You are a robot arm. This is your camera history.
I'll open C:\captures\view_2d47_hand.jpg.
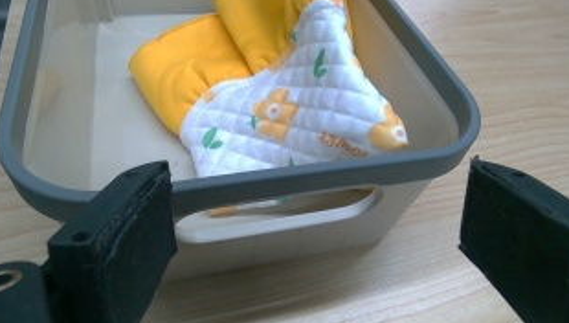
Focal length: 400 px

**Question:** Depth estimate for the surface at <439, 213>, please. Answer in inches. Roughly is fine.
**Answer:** Approximately 10 inches.

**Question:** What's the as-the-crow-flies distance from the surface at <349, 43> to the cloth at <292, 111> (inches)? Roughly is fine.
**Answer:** Roughly 2 inches.

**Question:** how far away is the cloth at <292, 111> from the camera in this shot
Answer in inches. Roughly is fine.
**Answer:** The depth is 9 inches.

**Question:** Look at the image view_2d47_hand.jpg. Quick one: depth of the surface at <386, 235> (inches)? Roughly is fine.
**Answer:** About 9 inches from the camera.

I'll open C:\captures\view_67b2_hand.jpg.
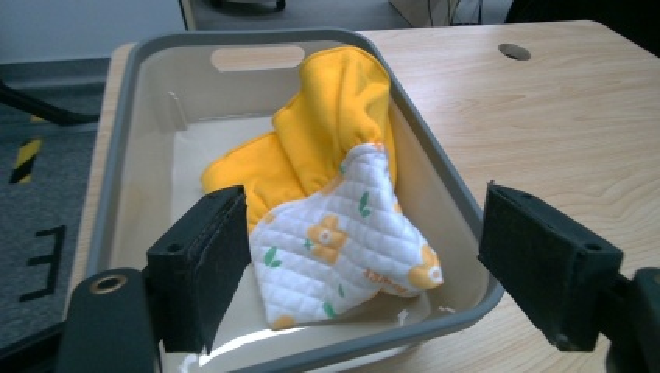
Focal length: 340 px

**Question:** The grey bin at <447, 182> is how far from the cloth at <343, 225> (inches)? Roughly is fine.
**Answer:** 3 inches or so.

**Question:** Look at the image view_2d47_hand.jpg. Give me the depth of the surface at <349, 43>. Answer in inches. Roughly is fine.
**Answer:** Its depth is about 8 inches.

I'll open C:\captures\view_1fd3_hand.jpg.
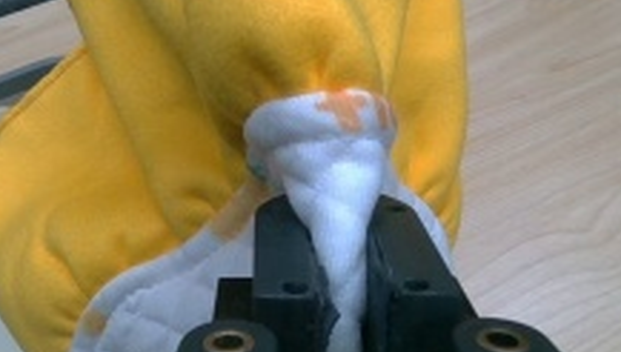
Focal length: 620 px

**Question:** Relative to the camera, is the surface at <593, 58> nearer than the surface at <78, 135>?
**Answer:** No.

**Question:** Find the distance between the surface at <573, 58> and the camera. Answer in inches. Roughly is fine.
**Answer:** Close to 17 inches.

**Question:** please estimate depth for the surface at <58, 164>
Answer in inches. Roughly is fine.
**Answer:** Close to 6 inches.

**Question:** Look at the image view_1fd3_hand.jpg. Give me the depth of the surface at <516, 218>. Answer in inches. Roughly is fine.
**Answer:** About 14 inches.

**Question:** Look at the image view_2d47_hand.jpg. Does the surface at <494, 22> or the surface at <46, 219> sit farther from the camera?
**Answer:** That would be the surface at <494, 22>.

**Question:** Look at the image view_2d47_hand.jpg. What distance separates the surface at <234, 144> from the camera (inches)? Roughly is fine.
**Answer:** 9 inches.

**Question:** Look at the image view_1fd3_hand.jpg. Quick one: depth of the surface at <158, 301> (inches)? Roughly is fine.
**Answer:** About 5 inches from the camera.

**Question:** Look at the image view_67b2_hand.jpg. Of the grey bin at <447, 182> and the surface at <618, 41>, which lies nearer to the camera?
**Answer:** The grey bin at <447, 182> is nearer.

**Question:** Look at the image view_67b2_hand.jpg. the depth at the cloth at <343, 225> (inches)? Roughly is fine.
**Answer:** The cloth at <343, 225> sits about 8 inches away.

